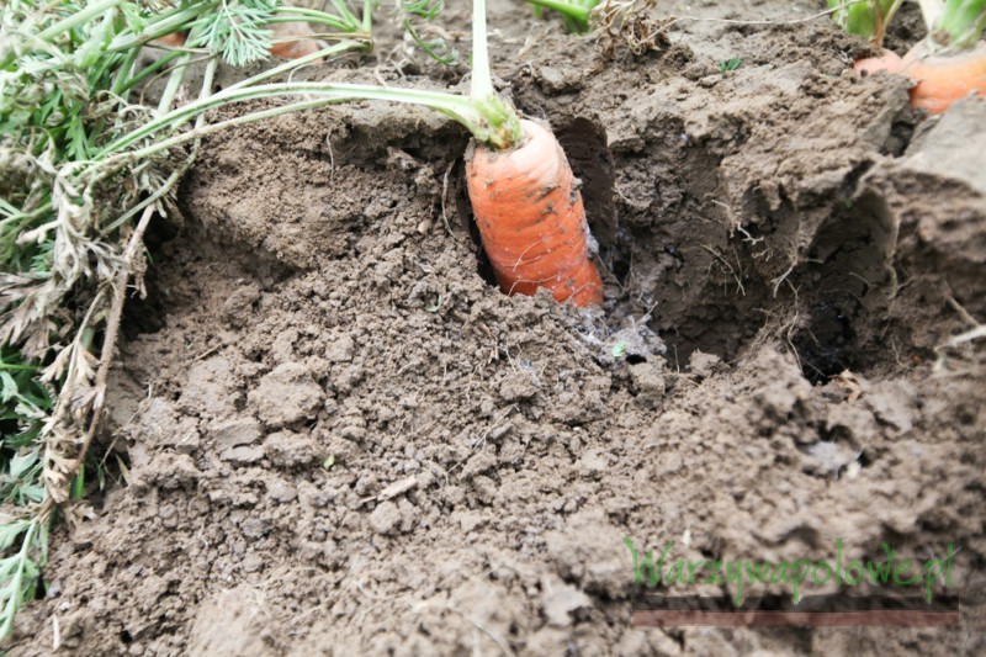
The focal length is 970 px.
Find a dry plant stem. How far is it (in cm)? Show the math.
Pixel: (114, 329)
Endpoints: (77, 470), (146, 208)
Size in pixels = sqrt((146 - 77)^2 + (470 - 208)^2) = 271 px
Actual size ≈ 10.7 cm
Depth = focal length * actual size / size in pixels = 970 * 10.7 / 271 = 38.3 cm
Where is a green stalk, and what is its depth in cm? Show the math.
Pixel: (327, 94)
Endpoints: (97, 157), (501, 101)
Size in pixels = sqrt((501 - 97)^2 + (157 - 101)^2) = 408 px
Actual size ≈ 15.9 cm
Depth = focal length * actual size / size in pixels = 970 * 15.9 / 408 = 37.8 cm
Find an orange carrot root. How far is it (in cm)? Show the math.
Pixel: (533, 218)
Endpoints: (505, 152), (577, 305)
Size in pixels = sqrt((577 - 505)^2 + (305 - 152)^2) = 169 px
Actual size ≈ 6.9 cm
Depth = focal length * actual size / size in pixels = 970 * 6.9 / 169 = 39.6 cm
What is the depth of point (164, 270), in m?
0.420
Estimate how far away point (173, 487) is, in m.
0.352
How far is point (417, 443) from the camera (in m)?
0.355
